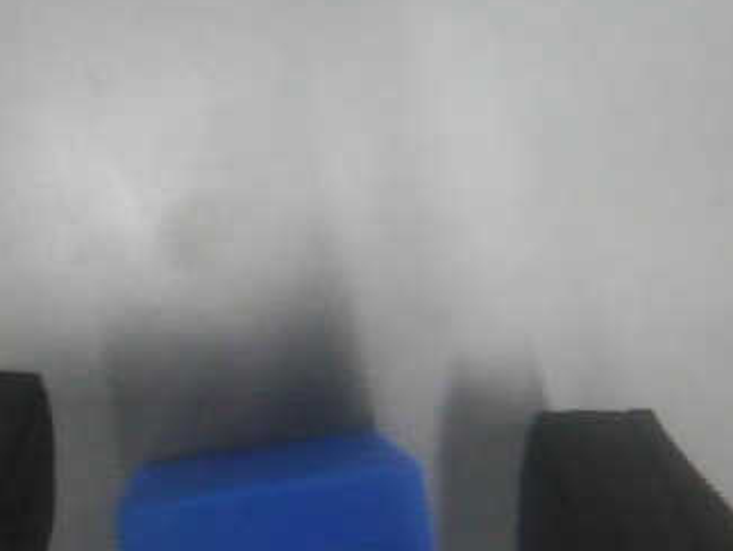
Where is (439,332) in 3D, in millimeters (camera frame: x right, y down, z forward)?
(10, 8, 154)

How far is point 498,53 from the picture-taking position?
0.508 ft

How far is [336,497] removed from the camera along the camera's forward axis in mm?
126

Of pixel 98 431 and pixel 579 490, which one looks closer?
pixel 579 490

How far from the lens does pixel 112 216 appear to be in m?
0.148

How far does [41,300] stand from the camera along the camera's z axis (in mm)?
147

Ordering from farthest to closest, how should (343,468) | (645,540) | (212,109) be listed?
(212,109) > (343,468) > (645,540)

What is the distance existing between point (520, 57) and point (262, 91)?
0.036 m

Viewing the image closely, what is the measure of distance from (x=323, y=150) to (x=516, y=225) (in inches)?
1.12

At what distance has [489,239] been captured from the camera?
15.5 cm

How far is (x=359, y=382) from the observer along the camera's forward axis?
15.3cm

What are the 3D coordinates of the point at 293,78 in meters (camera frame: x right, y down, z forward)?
(-0.010, -0.027, 0.152)

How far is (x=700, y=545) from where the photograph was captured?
0.096 m

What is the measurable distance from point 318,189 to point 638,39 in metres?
0.049

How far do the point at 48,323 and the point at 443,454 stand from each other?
0.183 feet

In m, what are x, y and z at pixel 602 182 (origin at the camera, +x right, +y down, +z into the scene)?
(0.032, -0.013, 0.157)

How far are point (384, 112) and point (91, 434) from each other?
0.059 m

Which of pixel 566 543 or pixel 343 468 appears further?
pixel 343 468

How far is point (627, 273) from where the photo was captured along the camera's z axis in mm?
157

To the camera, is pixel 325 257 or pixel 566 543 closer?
pixel 566 543

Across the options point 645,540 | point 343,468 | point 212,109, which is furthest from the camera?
point 212,109

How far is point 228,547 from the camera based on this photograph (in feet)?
0.407
